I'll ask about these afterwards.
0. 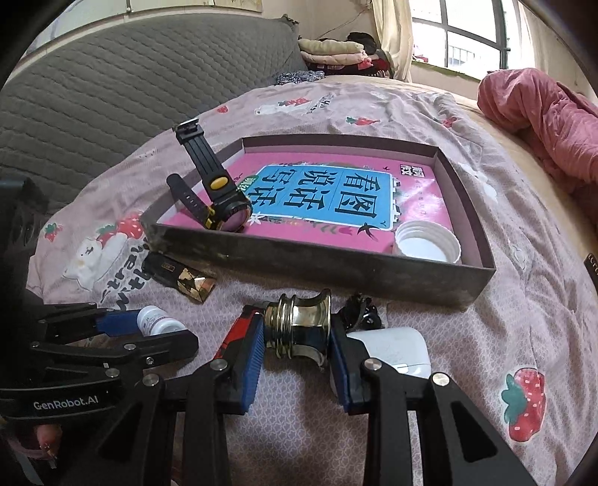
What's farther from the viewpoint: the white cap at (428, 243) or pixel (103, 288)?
I'd go with pixel (103, 288).
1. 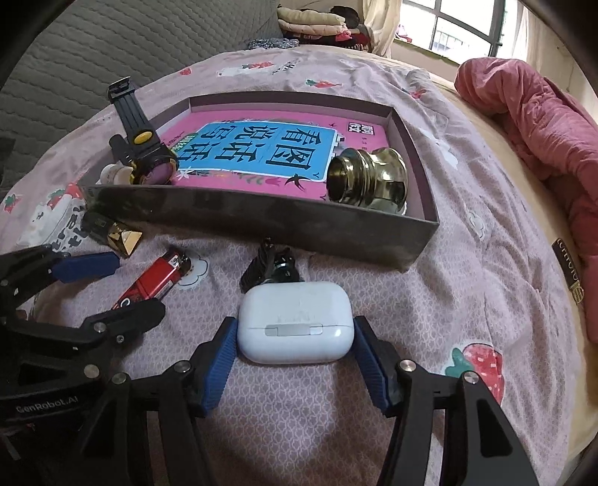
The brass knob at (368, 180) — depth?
Somewhere near 10.6cm.
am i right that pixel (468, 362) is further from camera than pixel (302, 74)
Nope
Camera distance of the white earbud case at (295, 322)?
The white earbud case at (295, 322) sits about 10.5cm away.
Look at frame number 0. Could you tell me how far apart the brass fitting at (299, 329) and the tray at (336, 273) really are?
roughly 5.2cm
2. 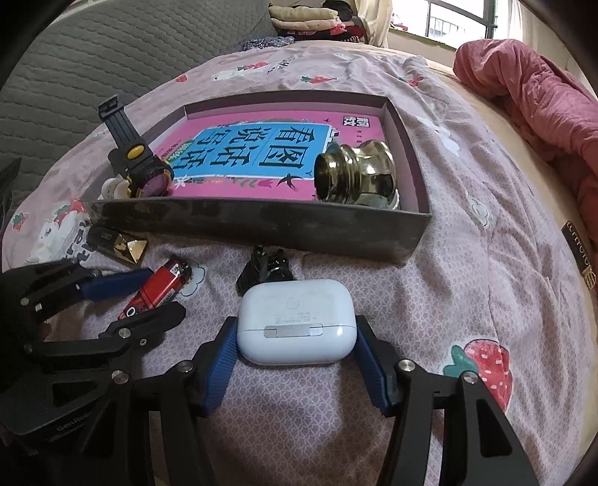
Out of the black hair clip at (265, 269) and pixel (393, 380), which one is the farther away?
The black hair clip at (265, 269), by depth.
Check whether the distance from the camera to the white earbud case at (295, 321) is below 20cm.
Yep
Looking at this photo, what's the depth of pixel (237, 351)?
Roughly 11.3cm.
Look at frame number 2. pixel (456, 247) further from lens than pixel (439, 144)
Nope
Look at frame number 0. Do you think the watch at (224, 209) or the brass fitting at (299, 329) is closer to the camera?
The brass fitting is closer.
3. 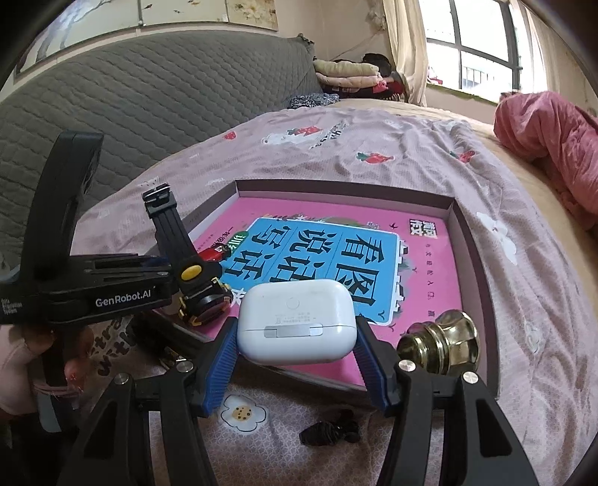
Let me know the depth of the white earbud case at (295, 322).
10.3cm, roughly.
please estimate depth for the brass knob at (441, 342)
8.7cm.
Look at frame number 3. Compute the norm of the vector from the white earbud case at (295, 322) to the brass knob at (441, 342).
About 7.1cm apart.
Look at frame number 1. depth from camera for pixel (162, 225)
The camera is 15.2cm from pixel (162, 225).
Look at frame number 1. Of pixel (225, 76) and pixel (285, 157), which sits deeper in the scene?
Probably pixel (225, 76).
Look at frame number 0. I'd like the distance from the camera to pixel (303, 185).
I'd estimate 24.3cm.
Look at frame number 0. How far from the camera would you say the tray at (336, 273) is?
Maybe 14.4cm.
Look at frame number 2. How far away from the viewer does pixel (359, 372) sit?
It's 10.2cm away.
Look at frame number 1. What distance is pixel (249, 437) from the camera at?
Maybe 8.1cm.
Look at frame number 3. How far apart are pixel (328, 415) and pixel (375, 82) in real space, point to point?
I'd say 193.7cm.
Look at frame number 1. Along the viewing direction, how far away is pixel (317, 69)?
It's about 43.4cm away.
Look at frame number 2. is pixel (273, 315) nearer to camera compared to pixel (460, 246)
Yep
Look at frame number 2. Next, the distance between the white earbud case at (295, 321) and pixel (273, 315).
They're about 1.1cm apart.
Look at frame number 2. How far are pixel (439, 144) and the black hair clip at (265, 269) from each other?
Approximately 23.0cm.
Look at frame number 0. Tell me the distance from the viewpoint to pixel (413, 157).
The depth is 26.3cm.
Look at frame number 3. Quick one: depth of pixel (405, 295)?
Approximately 16.7cm.
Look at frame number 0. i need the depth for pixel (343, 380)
7.4cm from the camera.
